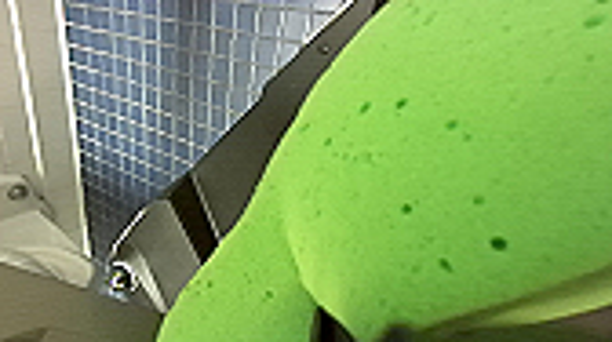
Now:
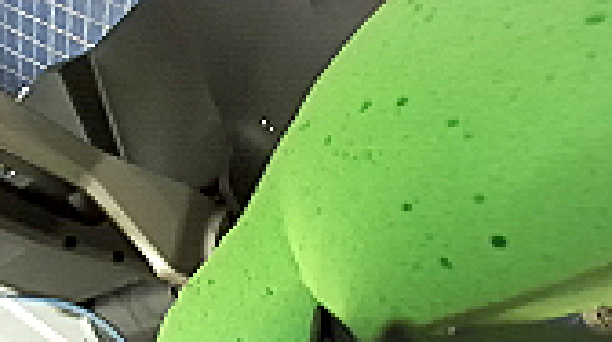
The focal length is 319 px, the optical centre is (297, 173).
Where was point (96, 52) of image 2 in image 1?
[197, 173]
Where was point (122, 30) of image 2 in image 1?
[220, 153]
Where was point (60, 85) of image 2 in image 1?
[170, 212]
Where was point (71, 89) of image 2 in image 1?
[180, 214]
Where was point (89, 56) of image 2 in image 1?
[191, 176]
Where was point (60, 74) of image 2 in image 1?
[170, 202]
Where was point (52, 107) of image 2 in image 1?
[165, 231]
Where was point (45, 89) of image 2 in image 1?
[157, 215]
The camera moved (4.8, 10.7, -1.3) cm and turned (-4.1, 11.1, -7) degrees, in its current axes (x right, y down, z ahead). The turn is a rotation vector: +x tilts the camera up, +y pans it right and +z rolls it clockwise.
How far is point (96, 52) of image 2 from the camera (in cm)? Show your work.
In image 1: (197, 173)
Lens distortion: small
Without the rotation = (197, 173) rotated by (4.1, -11.1, 7) degrees = (126, 132)
Parallax in y = 132 - 52 = 80 px
Pixels from centre = 132 - 173 = -41 px
Depth = (focal length × move down - pixels from centre × move ahead) / parallax = (319 × 10.7 - (-41) × (-1.3)) / 80 = (3413.3 - 53.3) / 80 = 3360 / 80 = 42.0 cm
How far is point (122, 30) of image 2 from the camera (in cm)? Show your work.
In image 1: (220, 153)
Lens distortion: small
Without the rotation = (220, 153) rotated by (4.1, -11.1, 7) degrees = (154, 114)
Parallax in y = 114 - 30 = 84 px
Pixels from centre = 114 - 173 = -59 px
Depth = (focal length × move down - pixels from centre × move ahead) / parallax = (319 × 10.7 - (-59) × (-1.3)) / 84 = (3413.3 - 76.7) / 84 = 3336.6 / 84 = 39.7 cm
